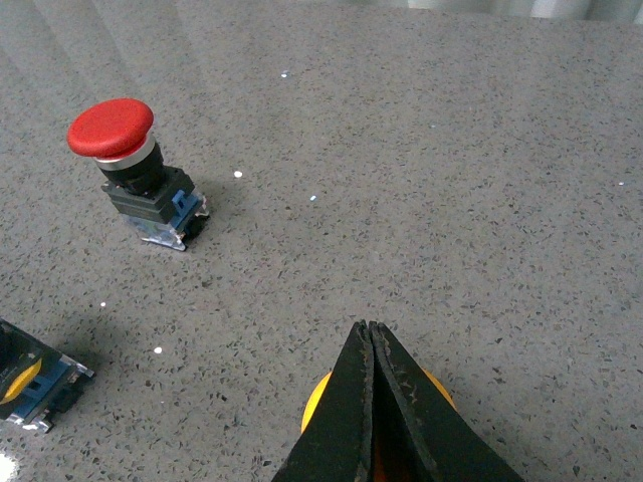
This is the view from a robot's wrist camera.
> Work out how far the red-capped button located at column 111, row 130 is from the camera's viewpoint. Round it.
The depth is 18 centimeters.
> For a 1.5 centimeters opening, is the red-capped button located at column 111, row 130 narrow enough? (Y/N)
N.
